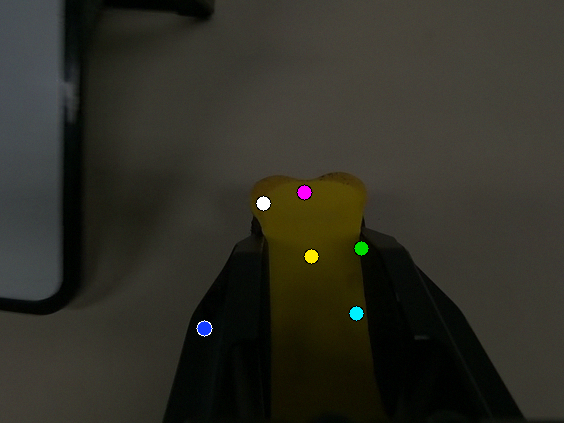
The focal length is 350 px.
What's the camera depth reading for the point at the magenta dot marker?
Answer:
~4.0 in
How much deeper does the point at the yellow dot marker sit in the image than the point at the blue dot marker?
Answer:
~1.0 in
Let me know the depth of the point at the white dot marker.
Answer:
~3.8 in
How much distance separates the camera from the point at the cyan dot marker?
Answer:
~3.4 in
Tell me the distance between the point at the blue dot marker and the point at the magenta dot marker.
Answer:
~2.0 in
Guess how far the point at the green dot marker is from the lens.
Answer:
~3.6 in
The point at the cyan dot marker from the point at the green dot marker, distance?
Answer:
~0.7 in
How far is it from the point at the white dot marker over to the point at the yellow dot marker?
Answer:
~0.8 in
